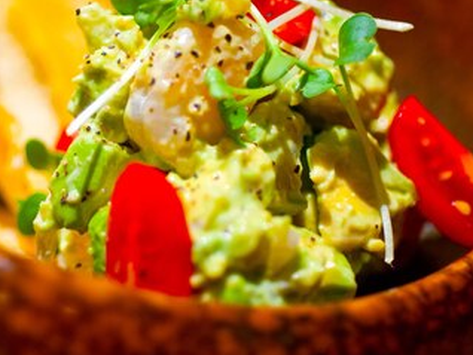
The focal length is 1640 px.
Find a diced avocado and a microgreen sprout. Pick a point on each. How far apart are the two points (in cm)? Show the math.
Diced avocado: pixel (353, 190), depth ≈ 30.7 cm
Microgreen sprout: pixel (348, 55), depth ≈ 30.9 cm
Gap in the image plane ≈ 2.5 cm
Depth gap = 30.9 - 30.7 = 0.2 cm
Total distance = sqrt(gap in the image plane^2 + depth gap^2) = sqrt(2.5^2 + 0.2^2) = 2.5 cm
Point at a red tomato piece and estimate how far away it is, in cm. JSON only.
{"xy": [445, 177], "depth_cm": 31.8}
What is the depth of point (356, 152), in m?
0.31
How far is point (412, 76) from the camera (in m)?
0.39
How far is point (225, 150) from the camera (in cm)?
29.4
